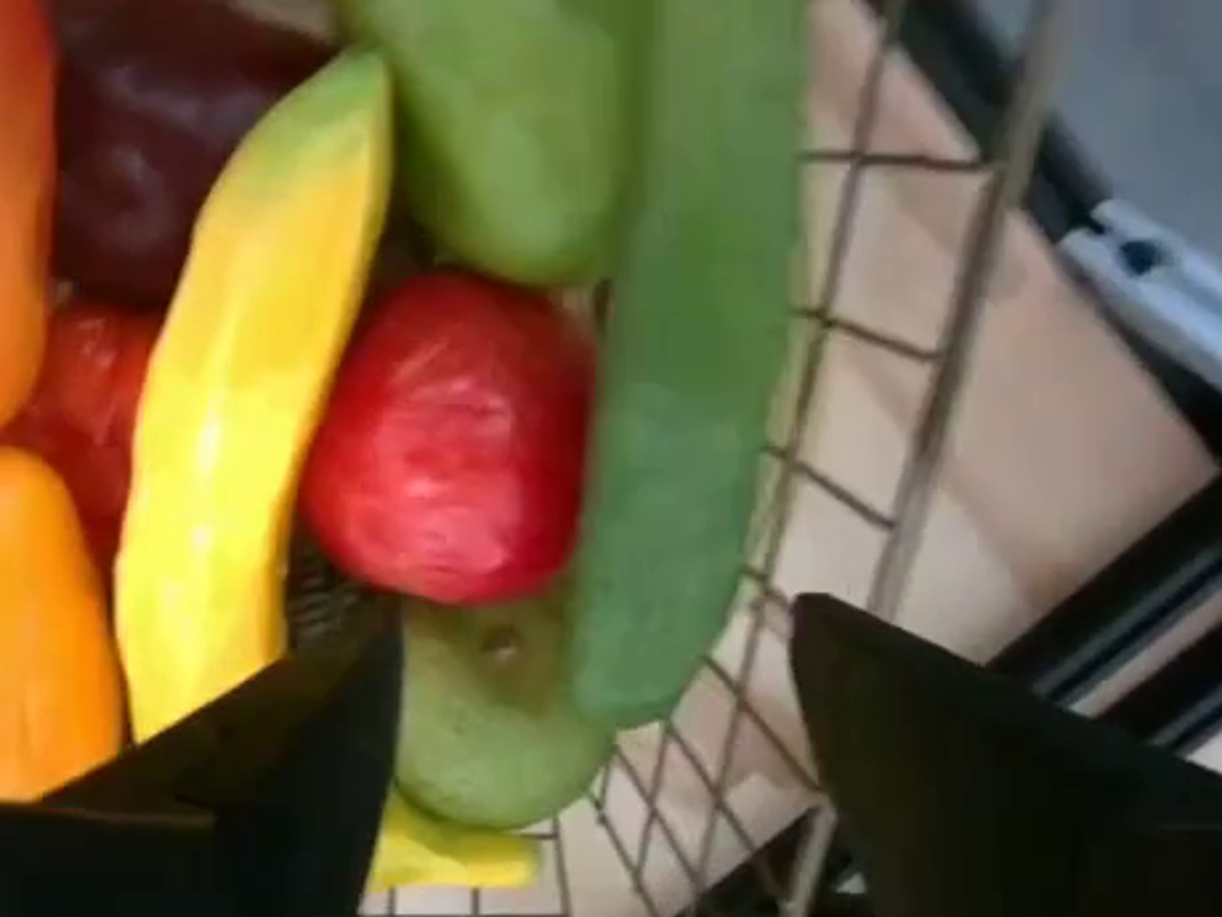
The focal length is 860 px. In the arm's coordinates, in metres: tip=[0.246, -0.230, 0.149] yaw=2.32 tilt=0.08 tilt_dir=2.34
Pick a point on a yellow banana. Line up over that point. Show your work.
Yellow banana: pixel (229, 423)
Going straight down, the gripper lands at: (537, 455)
Offset right in the image ~ -0.057 m
Offset up in the image ~ 0.013 m
Image right, in the arm's axes = (cos(yaw), sin(yaw)) = (cos(2.32), sin(2.32)) = (-0.681, 0.732)
Image up, in the arm's axes = (-sin(yaw), cos(yaw)) = (-0.732, -0.681)
Move = offset right * image right + offset up * image up = -0.057 * (-0.681, 0.732) + 0.013 * (-0.732, -0.681) = (0.029, -0.051) m
Target = tip + move = (0.246, -0.230) + (0.029, -0.051) = (0.275, -0.281) m
Length of the move = sqrt(0.029**2 + (-0.051)**2) = 0.059 m
Lined up before the move (within 0.02 m)? 0.059 >= 0.02, so no
